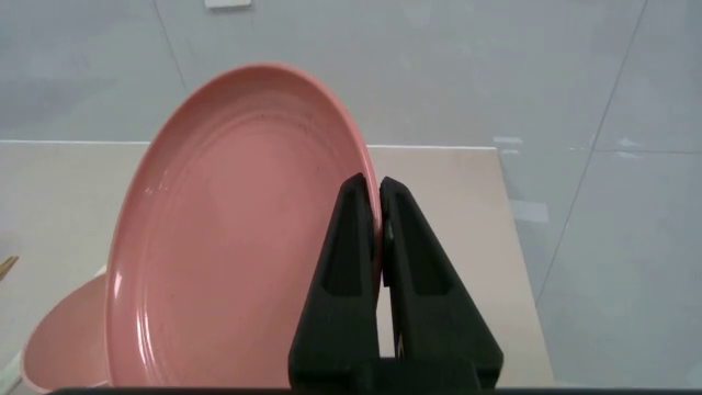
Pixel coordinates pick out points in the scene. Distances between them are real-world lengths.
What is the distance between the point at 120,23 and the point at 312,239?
76.7cm

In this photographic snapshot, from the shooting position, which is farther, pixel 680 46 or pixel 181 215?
pixel 680 46

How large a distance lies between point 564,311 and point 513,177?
429mm

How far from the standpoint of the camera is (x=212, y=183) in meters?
0.191

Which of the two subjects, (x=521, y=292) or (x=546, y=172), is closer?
(x=521, y=292)

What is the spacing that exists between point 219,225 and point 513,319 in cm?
33.2

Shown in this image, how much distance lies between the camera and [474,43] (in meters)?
0.569

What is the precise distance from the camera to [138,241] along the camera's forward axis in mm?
204

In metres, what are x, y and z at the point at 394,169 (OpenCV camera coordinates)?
(0.081, -0.049, 0.633)

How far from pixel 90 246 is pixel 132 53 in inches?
15.86

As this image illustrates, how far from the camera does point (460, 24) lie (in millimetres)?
558

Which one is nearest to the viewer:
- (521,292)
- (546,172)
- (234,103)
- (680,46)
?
(234,103)

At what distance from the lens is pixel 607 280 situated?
0.800m

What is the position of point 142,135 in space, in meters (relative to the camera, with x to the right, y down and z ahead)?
(-0.486, -0.147, 0.850)

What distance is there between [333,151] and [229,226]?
7.2cm

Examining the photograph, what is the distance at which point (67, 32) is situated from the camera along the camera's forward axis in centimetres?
72.6

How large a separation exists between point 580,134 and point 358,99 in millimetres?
394

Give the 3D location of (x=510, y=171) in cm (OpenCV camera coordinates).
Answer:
(30.9, -4.9, 68.3)

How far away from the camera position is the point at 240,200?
0.180m

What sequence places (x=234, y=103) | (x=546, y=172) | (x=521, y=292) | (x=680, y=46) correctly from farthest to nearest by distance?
(x=546, y=172)
(x=680, y=46)
(x=521, y=292)
(x=234, y=103)

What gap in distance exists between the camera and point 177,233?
0.651 ft

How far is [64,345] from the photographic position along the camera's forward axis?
362 mm

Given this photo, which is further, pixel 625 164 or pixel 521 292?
pixel 625 164
